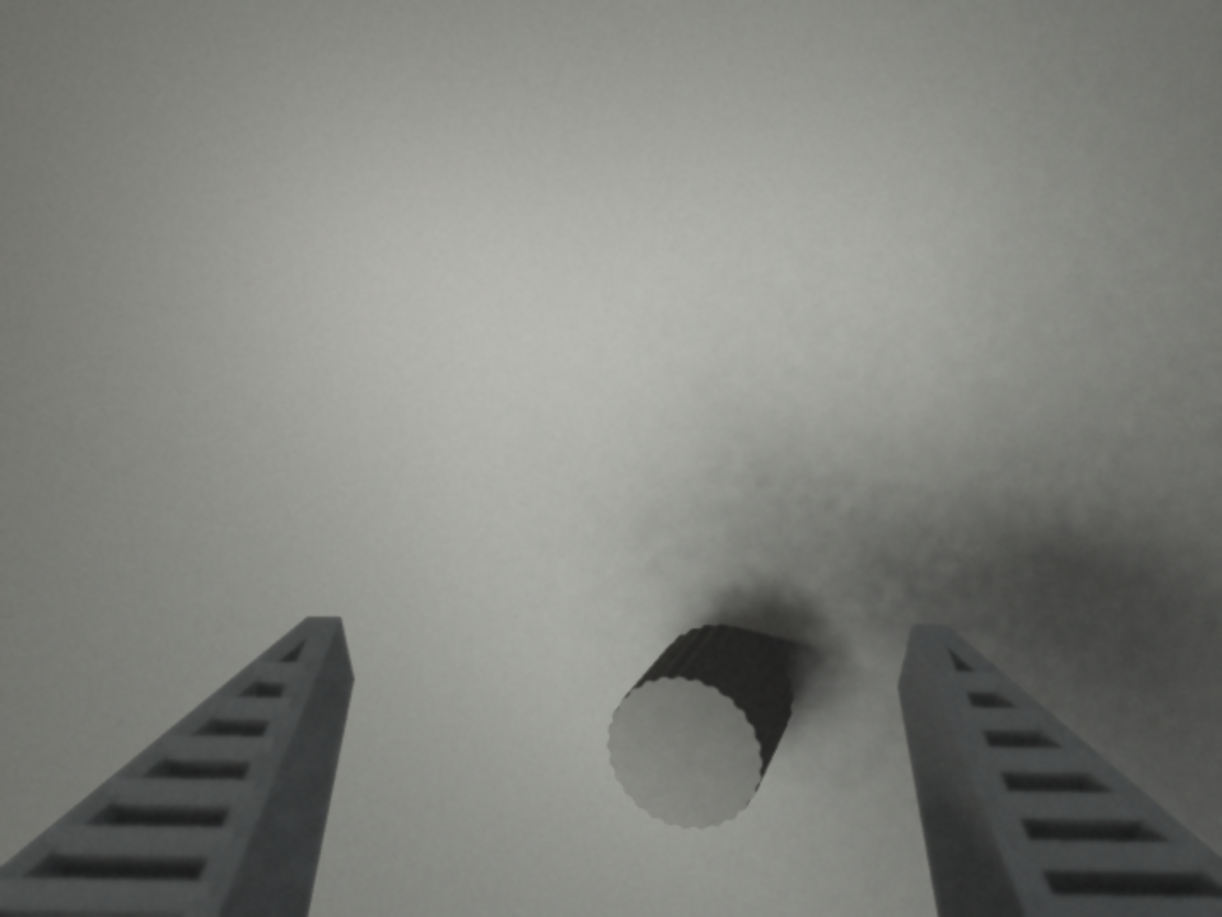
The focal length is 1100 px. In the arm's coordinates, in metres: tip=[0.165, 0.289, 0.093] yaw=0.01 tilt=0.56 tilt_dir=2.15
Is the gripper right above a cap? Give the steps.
Cap: at (701, 727)
Going straight down, the gripper lands at: (746, 525)
Offset right in the picture ≈ 0.000 m
Offset up in the picture ≈ -0.031 m
Picture right, in the arm's axes = (cos(yaw), sin(yaw)) = (cos(0.01), sin(0.01)) = (1.000, 0.010)
Picture up, in the arm's axes = (-sin(yaw), cos(yaw)) = (-0.010, 1.000)
Move = offset right * picture right + offset up * picture up = 0.000 * (1.000, 0.010) + (-0.031) * (-0.010, 1.000) = (0.000, -0.031) m
Target = tip + move = (0.165, 0.289) + (0.000, -0.031) = (0.165, 0.258) m
Length of the move = sqrt(0.000^2 + (-0.031)^2) = 0.031 m
Lined up (within 0.02 m)? 0.031 >= 0.02, so no
